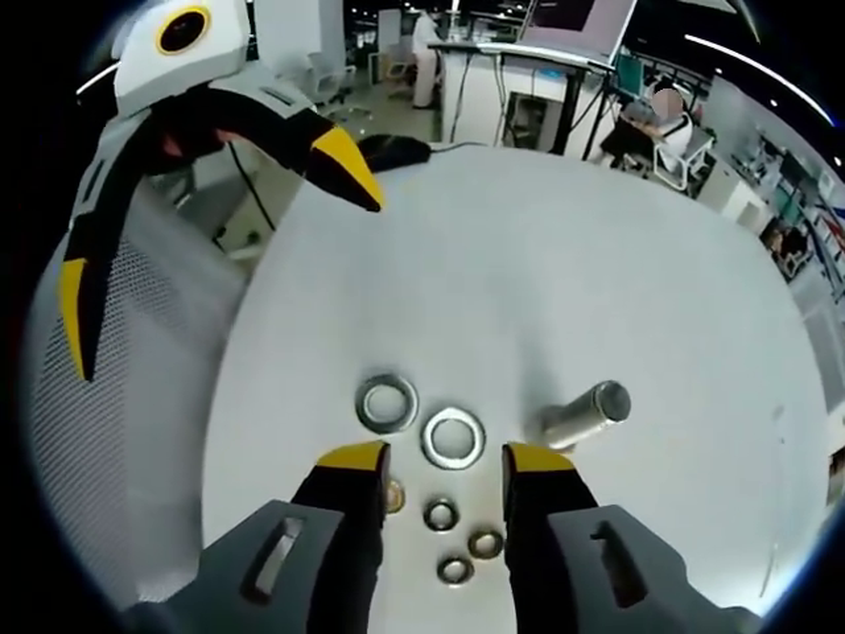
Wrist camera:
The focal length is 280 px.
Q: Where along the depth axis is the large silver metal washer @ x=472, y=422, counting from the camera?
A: 14.8 cm
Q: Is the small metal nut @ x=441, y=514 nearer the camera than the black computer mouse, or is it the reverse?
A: The small metal nut
